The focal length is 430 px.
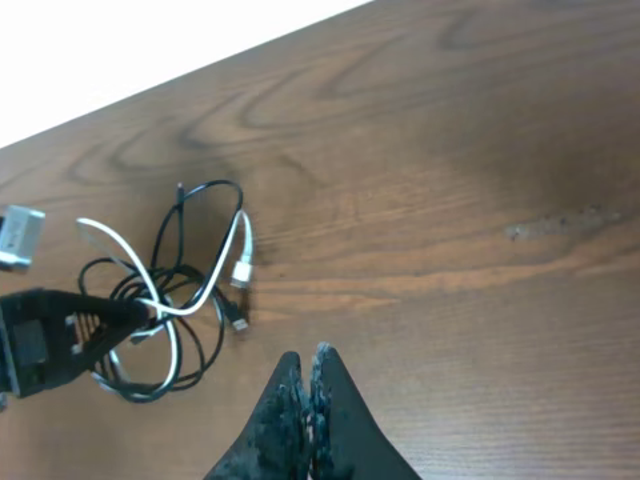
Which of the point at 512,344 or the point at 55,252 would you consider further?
the point at 55,252

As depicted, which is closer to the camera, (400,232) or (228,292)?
(400,232)

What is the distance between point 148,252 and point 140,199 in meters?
0.08

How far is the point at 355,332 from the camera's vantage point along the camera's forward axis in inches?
15.46

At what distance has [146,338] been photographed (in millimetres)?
463

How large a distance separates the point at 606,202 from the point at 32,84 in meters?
0.68

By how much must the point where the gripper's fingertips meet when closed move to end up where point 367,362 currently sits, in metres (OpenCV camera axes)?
(0.046, 0.072, 0.286)

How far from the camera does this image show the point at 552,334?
33.9 cm

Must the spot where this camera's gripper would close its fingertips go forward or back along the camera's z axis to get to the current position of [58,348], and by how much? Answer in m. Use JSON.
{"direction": "forward", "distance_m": 0.184}

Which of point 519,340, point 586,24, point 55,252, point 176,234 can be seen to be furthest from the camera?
point 55,252

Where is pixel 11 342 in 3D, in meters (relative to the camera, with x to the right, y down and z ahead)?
(-0.189, 0.063, 0.253)

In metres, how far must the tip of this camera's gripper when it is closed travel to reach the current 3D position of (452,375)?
0.29

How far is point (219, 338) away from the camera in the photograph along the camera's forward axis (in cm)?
43.9

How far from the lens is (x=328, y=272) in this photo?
418 mm

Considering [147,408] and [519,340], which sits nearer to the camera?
[519,340]

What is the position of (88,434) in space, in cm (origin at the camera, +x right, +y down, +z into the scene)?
(-25.6, 21.5, 46.3)

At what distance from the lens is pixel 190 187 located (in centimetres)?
51.3

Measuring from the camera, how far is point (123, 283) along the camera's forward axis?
0.50 m

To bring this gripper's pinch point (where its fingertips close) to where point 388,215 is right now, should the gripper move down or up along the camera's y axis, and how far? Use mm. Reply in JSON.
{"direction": "up", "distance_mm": 58}

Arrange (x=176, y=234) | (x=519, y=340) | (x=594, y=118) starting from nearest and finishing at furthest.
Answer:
(x=519, y=340) < (x=594, y=118) < (x=176, y=234)

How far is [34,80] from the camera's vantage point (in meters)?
0.56

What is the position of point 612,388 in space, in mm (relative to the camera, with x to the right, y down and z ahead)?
(208, 106, 317)

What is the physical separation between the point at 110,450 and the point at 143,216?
26.5 centimetres

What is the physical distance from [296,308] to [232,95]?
0.28 metres

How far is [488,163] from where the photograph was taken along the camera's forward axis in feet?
1.30

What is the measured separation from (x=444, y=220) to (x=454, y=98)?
4.98 inches

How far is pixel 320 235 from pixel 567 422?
25.1 cm
